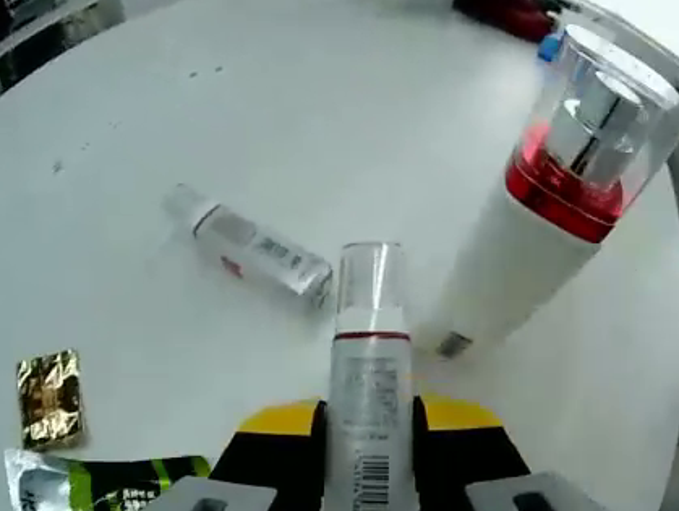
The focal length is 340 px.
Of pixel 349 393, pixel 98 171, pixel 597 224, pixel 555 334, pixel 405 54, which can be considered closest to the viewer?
pixel 597 224

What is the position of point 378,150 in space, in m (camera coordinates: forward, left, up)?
(0.286, -0.033, 0.091)

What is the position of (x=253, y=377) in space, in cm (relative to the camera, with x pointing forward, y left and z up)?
(17.0, 4.6, -6.4)

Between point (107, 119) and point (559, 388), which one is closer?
point (559, 388)

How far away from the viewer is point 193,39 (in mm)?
453

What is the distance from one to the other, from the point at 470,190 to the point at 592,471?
23.2cm

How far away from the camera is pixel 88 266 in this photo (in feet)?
0.66

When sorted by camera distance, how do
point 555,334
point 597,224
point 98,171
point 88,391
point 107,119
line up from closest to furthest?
point 597,224
point 88,391
point 555,334
point 98,171
point 107,119

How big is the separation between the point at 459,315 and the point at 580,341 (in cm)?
13.3

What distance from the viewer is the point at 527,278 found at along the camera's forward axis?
101 millimetres

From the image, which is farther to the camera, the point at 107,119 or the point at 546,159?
the point at 107,119

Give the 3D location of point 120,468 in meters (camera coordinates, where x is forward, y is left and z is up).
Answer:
(0.128, 0.118, -0.111)

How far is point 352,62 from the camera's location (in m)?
0.40

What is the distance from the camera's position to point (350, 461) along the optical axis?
94 mm

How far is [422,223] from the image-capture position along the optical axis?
0.24m

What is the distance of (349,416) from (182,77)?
0.43 metres

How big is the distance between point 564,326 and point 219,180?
27.6 cm

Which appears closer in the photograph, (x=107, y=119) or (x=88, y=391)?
(x=88, y=391)

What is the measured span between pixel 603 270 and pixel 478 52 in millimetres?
449

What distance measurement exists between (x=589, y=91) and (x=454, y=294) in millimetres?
92

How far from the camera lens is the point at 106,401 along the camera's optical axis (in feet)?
0.49

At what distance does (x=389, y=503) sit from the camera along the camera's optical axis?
8.6 centimetres

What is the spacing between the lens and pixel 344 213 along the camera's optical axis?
24.0 cm
